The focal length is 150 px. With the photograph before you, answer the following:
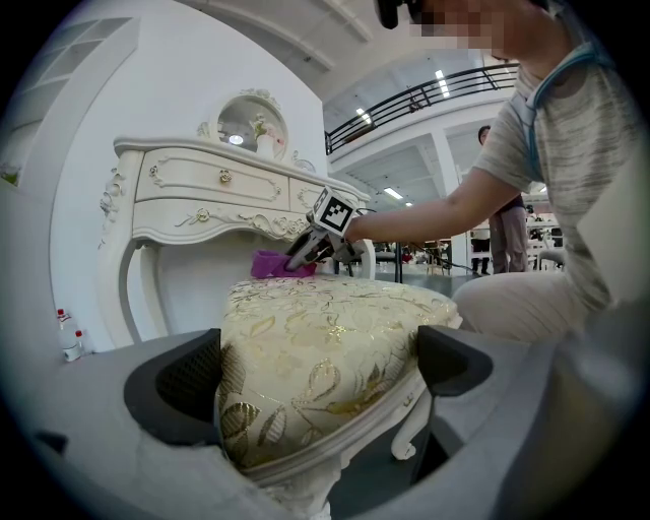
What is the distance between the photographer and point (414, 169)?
3.322m

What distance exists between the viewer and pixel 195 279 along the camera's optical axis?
1.867ft

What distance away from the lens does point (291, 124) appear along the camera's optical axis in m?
0.889

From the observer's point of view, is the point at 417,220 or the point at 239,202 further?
the point at 239,202

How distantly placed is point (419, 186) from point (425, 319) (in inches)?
215.76

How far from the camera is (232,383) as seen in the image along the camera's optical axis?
0.073 m

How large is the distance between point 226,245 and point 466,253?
280.5cm

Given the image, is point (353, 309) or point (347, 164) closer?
point (353, 309)

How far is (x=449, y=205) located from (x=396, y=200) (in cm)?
569.0

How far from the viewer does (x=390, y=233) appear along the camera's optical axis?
309mm

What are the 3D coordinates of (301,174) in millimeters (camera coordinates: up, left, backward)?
(284, 82, -481)

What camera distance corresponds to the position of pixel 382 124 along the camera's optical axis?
253.2 cm

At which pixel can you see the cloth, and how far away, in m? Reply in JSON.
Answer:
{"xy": [269, 265], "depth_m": 0.304}

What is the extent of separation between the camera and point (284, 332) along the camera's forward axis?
95 mm

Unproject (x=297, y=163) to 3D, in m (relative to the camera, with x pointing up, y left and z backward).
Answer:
(0.562, 0.166, -0.819)

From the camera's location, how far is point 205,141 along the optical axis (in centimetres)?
24.8

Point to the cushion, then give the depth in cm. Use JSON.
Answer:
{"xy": [325, 335], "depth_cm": 9.2}

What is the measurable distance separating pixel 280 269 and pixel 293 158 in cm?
89.6

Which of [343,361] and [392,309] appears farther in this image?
[392,309]
